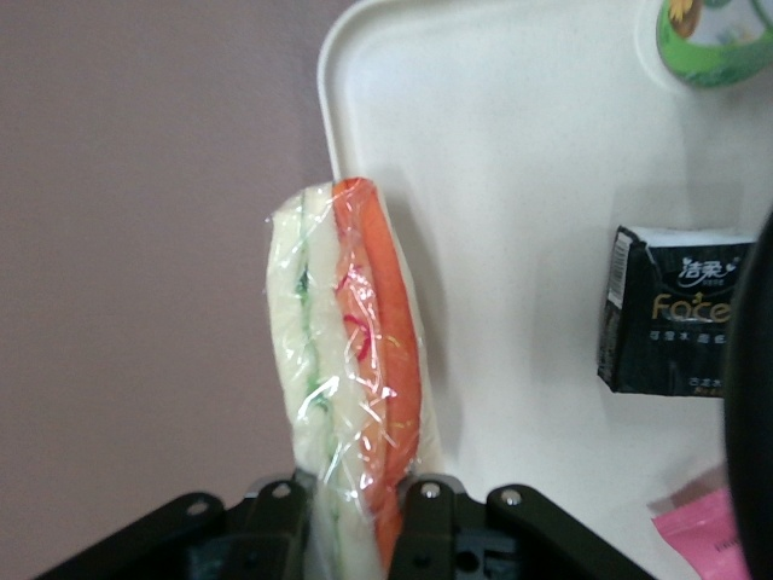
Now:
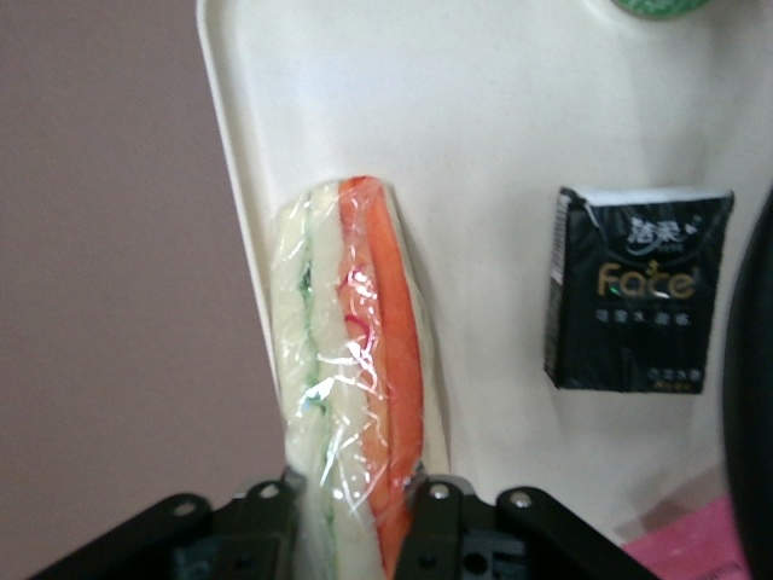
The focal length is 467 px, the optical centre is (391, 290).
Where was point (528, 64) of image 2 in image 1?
[595, 121]
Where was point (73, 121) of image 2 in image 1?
[194, 159]
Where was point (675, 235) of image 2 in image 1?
[717, 271]
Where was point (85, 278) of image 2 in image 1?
[200, 293]
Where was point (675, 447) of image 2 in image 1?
[703, 438]
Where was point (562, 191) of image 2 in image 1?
[621, 230]
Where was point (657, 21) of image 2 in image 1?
[707, 89]
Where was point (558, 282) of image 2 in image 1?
[617, 306]
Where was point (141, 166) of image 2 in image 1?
[254, 199]
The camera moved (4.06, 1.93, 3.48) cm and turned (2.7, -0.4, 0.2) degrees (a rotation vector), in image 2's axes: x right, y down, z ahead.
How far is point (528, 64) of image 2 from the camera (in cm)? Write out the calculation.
In image 1: (595, 121)
Lens distortion: small
Corrected for the turn = (595, 121) rotated by (-2.7, 0.4, -0.2) degrees = (595, 144)
Shift in y = 144 - 64 = 80 px
Pixels from centre = 144 - 290 = -146 px
Depth = (focal length · move down - pixels from centre · move ahead) / shift = (467 · 1.93 - (-146) · 3.48) / 80 = (901.31 - (-508.08)) / 80 = 1409.39 / 80 = 17.6 cm
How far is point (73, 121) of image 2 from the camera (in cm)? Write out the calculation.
In image 1: (194, 159)
Lens distortion: small
Corrected for the turn = (194, 159) rotated by (-2.7, 0.4, -0.2) degrees = (200, 183)
Shift in x = 200 - 73 = 127 px
Pixels from centre = 200 - 391 = -191 px
Depth = (focal length · move right - pixels from centre · move ahead) / shift = (467 · 4.06 - (-191) · 3.48) / 127 = (1896.02 - (-664.68)) / 127 = 2560.7 / 127 = 20.2 cm
